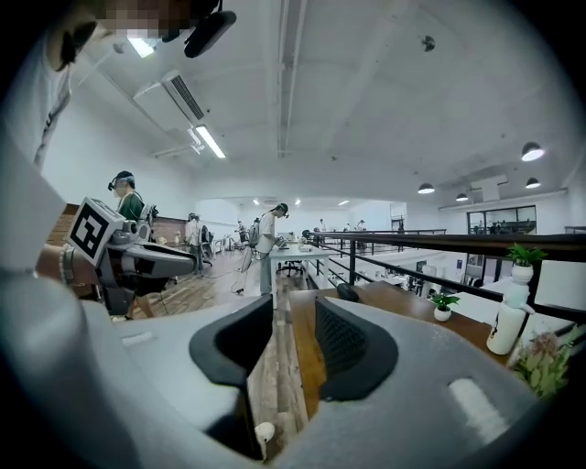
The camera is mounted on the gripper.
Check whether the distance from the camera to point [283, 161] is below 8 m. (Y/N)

Y

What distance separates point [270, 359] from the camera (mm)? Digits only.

921

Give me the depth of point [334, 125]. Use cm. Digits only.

267.7

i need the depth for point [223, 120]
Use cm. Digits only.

233.0

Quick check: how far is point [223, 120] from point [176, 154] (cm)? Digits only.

141.0

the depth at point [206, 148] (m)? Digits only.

3.146

